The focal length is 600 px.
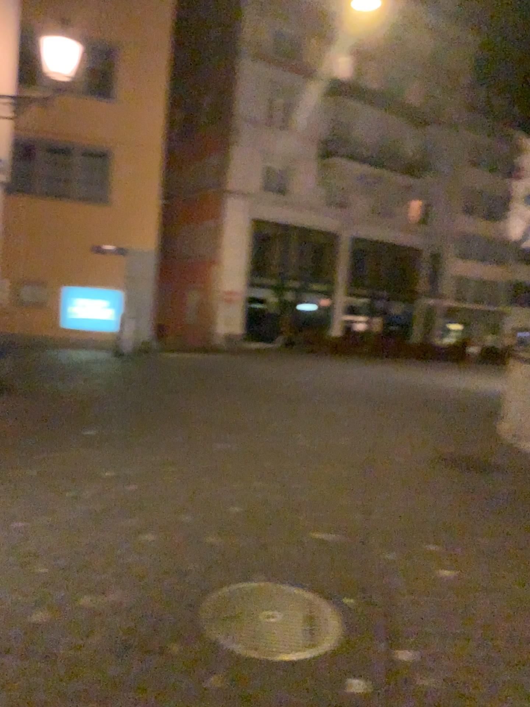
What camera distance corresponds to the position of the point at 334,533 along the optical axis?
4.18 m

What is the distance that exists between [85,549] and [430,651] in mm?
2020

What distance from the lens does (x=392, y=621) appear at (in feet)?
10.0

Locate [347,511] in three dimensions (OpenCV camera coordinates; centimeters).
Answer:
(65, 127, 460)

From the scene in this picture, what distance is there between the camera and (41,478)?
15.6 ft

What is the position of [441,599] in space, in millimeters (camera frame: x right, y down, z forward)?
(986, 1406, 3316)

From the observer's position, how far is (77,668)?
2.49 m

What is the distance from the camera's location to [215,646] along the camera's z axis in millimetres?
2738

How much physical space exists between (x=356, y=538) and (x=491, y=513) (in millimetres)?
1321

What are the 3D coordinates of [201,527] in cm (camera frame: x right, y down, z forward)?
(-43, 124, 408)

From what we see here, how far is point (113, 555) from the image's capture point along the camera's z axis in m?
3.54

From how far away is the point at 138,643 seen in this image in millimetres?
2701

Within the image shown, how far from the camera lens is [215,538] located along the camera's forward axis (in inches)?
155

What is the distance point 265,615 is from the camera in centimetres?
303
